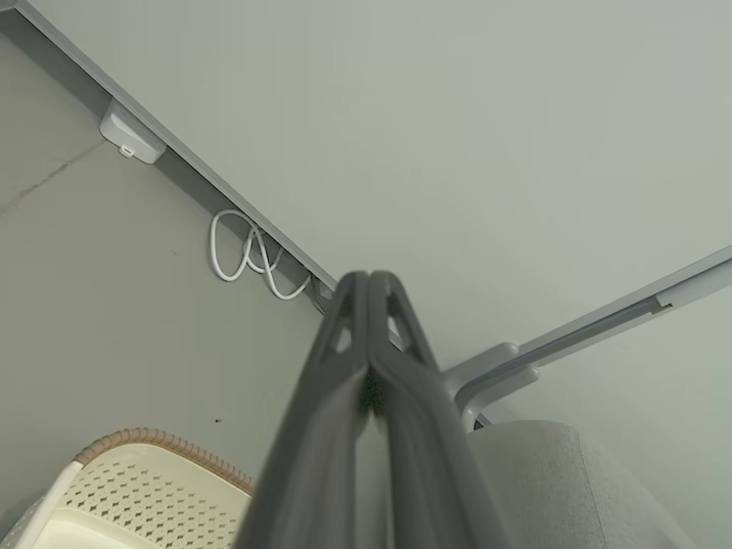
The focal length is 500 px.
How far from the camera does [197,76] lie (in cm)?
68.0

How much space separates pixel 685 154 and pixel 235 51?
636 millimetres

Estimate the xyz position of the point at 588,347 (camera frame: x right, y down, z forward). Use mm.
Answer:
(414, 135, 919)

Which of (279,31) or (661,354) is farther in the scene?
(661,354)

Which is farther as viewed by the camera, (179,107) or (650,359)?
(650,359)

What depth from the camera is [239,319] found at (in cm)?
77.2

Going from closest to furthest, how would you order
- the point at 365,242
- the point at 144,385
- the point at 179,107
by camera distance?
the point at 144,385 → the point at 179,107 → the point at 365,242

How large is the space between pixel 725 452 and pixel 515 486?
0.729 metres

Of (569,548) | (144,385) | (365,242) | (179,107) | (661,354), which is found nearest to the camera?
(569,548)

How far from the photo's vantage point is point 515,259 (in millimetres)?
813

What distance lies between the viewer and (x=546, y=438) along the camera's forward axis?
2.210 feet

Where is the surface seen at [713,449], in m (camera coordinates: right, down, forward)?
(0.749, 0.378, 1.050)

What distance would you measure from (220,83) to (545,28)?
0.435 meters

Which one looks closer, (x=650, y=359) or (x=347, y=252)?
(x=347, y=252)

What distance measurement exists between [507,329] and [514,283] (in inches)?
4.25

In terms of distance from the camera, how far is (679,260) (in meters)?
0.783

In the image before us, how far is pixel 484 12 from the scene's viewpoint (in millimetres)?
593

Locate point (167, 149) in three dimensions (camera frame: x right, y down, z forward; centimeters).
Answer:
(-31.3, -19.8, 79.0)

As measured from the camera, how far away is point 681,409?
38.79 inches

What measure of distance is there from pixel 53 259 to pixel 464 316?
635 mm

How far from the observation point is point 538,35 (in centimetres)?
60.0

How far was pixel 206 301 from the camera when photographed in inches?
29.11

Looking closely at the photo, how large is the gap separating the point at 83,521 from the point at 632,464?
109.1cm
